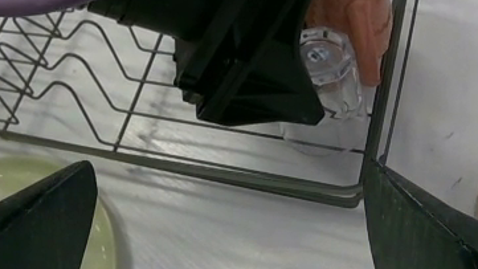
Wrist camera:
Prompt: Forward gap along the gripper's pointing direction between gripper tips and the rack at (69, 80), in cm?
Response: 24.7 centimetres

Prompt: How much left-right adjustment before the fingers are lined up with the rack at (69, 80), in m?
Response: 0.160 metres left

